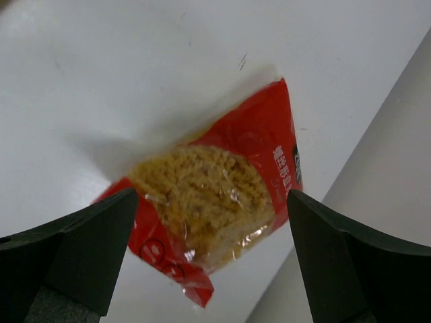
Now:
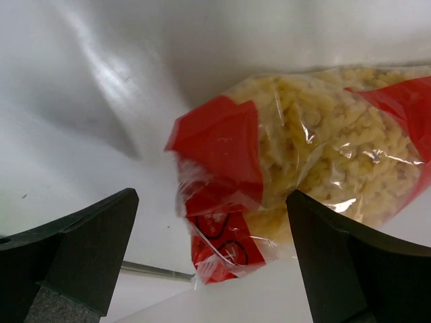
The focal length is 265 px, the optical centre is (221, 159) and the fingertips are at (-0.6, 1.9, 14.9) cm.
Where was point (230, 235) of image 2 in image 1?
[167, 261]
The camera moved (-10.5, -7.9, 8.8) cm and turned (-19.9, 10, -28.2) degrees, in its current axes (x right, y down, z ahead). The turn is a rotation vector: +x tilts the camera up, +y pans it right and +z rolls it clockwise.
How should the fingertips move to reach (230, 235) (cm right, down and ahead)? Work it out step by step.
In image 1: (167, 261)
Lens distortion: small
Corrected for the turn = (167, 261) rotated by (19.9, -10, 28.2) degrees = (101, 122)
Disparity in x = 101 − 230 = -129 px
Pixels from centre = 101 − 221 = -120 px
Depth = (focal length × move right − pixels from centre × move ahead) ÷ disparity = (265 × (-10.5) − (-120) × 8.8) ÷ (-129) = (-2782.5 − (-1056)) ÷ (-129) = -1726.5 ÷ (-129) = 13.4 cm
Right of the camera = (x − centre x) × depth ÷ focal length = (230 − 221) × 13.4 ÷ 265 = 0.5 cm
Down from the camera = (y − centre y) × depth ÷ focal length = (235 − 159) × 13.4 ÷ 265 = 3.8 cm
Offset = (right, down, depth) − fingertips = (0.5, 3.8, 13.4) − (-0.6, 1.9, 14.9) = (1.1, 1.9, -1.5) cm
Is that point where the fingertips would close? maybe
